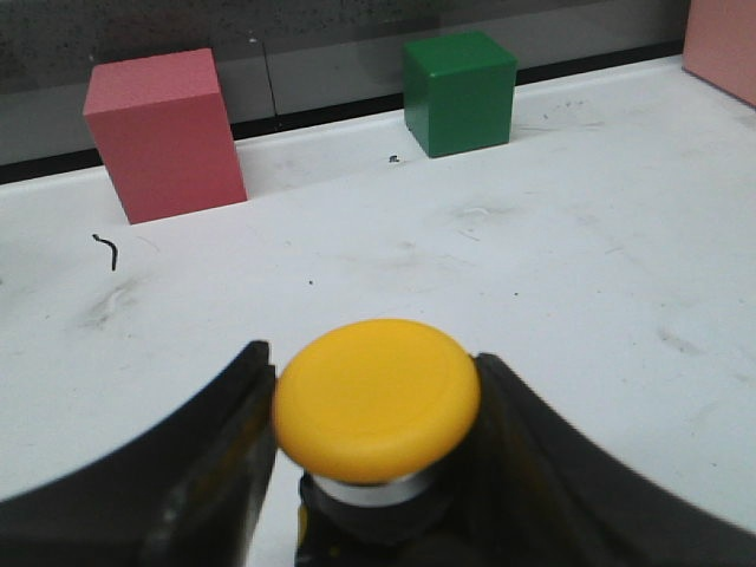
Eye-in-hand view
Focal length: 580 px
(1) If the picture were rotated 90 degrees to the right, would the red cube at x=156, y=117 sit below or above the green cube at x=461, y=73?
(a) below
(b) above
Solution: b
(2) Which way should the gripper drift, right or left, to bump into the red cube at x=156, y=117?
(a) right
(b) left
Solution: b
